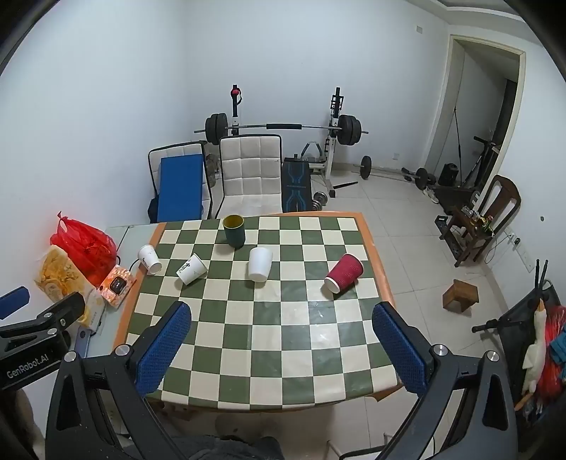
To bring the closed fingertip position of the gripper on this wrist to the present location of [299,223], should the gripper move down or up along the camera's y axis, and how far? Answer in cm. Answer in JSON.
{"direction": "up", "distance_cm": 9.7}

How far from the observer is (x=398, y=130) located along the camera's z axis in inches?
85.88

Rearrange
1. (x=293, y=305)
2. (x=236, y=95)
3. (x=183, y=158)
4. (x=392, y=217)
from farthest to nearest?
(x=392, y=217)
(x=236, y=95)
(x=183, y=158)
(x=293, y=305)

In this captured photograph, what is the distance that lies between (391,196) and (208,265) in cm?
229.7

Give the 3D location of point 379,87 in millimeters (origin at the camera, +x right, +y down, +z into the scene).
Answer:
(1062, -1665, 1771)

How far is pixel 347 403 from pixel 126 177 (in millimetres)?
1735

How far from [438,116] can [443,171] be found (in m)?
0.874

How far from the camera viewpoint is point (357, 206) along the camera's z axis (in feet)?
6.913

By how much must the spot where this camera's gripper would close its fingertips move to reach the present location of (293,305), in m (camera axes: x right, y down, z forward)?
(0.030, 0.153, 0.474)

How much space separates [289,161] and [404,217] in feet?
4.466

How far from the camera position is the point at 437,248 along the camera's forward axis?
1.739 meters

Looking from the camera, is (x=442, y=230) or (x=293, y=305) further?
(x=442, y=230)

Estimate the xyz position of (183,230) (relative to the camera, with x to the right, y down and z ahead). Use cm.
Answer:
(-38.9, -3.4, 79.7)

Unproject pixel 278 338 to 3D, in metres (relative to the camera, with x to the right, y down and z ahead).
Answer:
(-0.009, 0.261, 0.535)

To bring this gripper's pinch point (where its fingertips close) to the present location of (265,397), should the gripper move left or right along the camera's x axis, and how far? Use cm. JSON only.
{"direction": "left", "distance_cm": 4.2}

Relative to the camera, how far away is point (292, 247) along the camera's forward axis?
755 mm

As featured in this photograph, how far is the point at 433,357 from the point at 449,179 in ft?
11.508

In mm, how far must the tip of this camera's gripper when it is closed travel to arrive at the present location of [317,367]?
462

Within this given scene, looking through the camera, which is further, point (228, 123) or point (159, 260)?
point (228, 123)

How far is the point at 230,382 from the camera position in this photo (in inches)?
17.43

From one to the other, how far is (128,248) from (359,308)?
0.885 m

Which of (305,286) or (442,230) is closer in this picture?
(305,286)

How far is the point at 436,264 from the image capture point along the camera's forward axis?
5.245ft

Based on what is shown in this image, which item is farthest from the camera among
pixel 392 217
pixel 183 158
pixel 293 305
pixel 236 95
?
pixel 392 217

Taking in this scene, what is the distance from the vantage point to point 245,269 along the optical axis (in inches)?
27.01

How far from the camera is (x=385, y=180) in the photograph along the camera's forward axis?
2542mm

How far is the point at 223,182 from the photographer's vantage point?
1.368 meters
